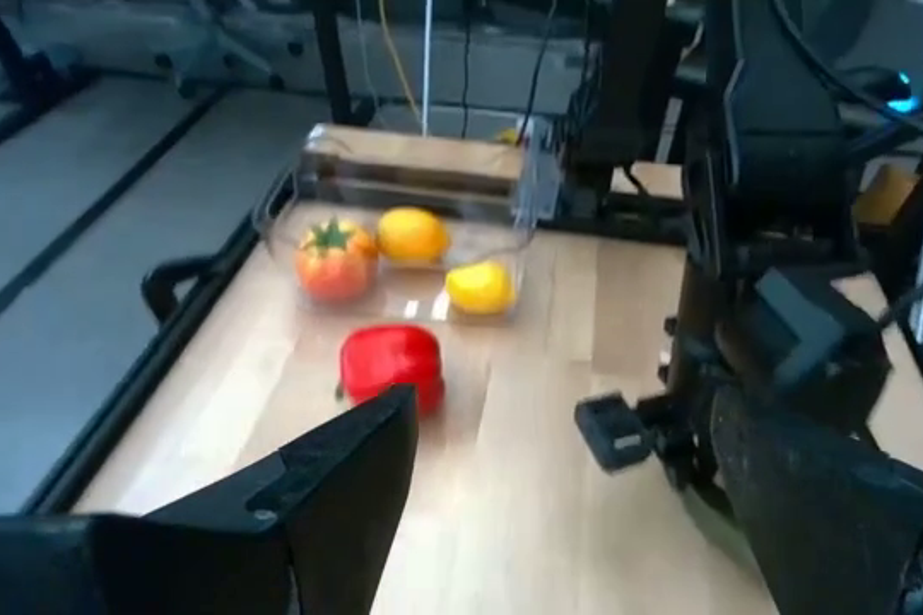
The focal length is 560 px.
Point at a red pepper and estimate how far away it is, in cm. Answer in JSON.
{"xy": [390, 356], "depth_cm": 43.5}
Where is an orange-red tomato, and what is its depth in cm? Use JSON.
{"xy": [337, 248], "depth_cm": 52.8}
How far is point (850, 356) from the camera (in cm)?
24.0
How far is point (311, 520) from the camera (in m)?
0.066
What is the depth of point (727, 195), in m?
0.283
